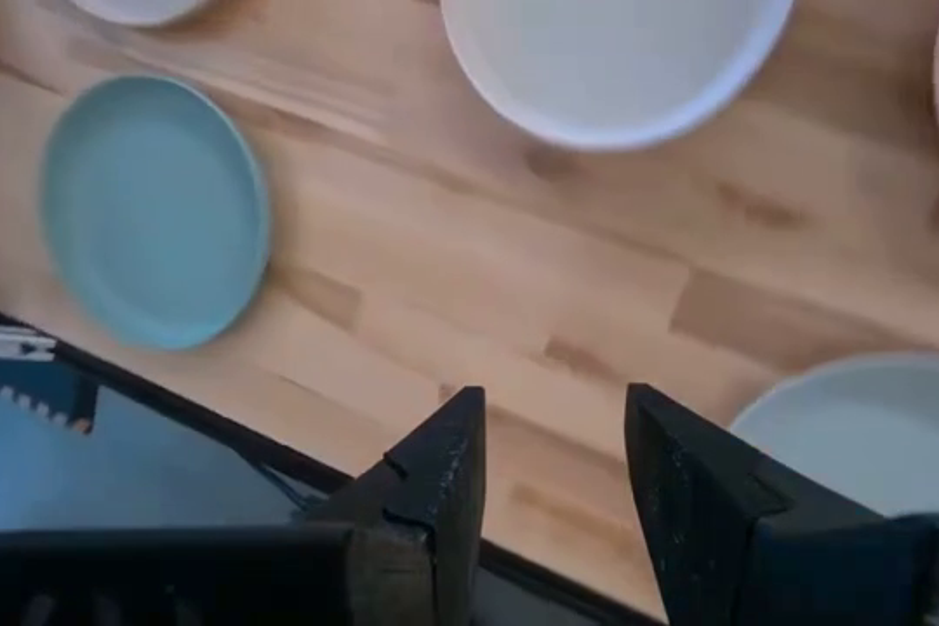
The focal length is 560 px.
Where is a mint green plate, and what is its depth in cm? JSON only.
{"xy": [152, 200], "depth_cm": 40.4}
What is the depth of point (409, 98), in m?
0.35
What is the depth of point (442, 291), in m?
0.37
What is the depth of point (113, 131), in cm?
39.7
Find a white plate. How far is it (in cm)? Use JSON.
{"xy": [901, 426], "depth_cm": 31.7}
